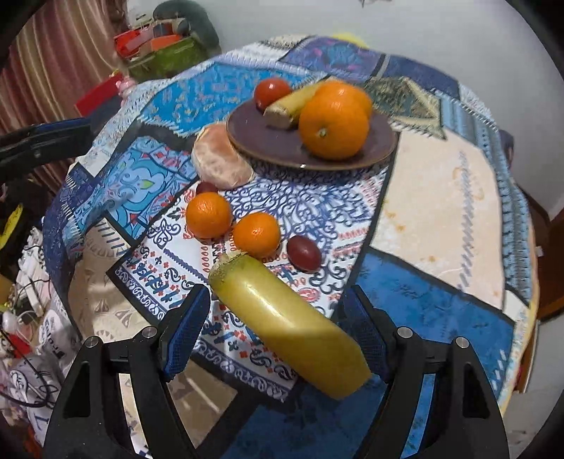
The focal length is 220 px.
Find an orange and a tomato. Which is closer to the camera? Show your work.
Orange: pixel (208, 212), depth ≈ 15.2 cm
Tomato: pixel (271, 90), depth ≈ 22.5 cm
Compare the depths: 15.2 < 22.5
Answer: orange
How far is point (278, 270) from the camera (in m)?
0.152
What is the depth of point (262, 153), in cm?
19.7
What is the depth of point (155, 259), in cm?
15.7
